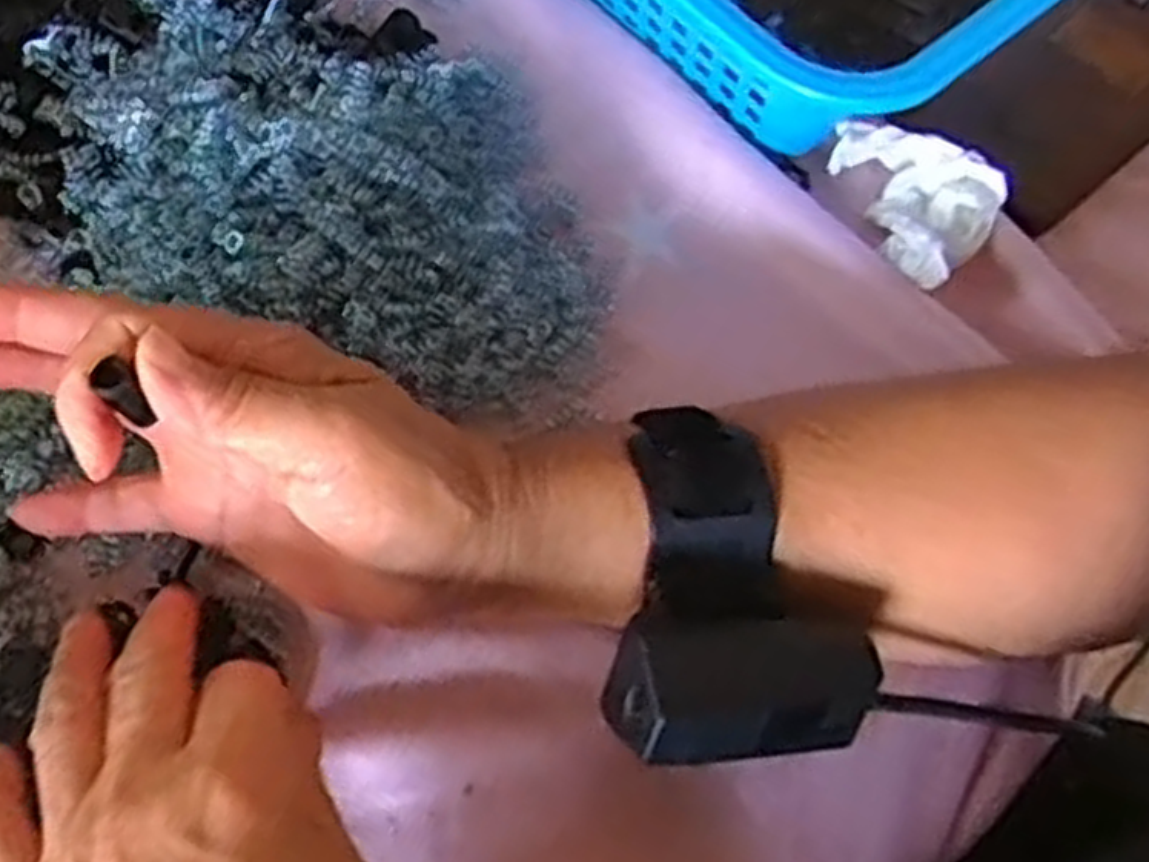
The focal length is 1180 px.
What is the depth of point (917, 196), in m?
0.418
